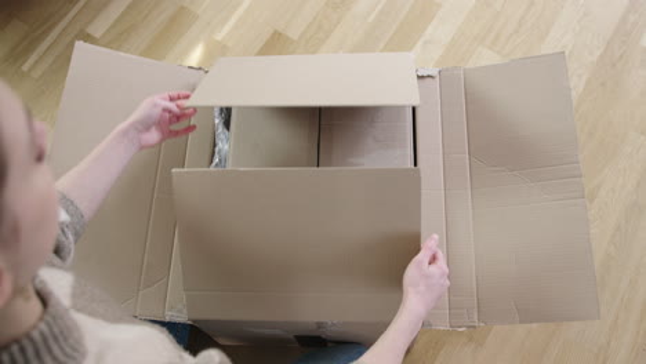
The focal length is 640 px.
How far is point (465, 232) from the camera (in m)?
1.378
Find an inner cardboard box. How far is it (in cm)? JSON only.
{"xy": [320, 137], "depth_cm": 149.1}
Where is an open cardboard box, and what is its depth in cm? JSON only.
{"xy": [336, 213], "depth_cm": 125.5}
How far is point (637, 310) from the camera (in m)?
1.816
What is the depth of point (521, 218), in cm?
135.1
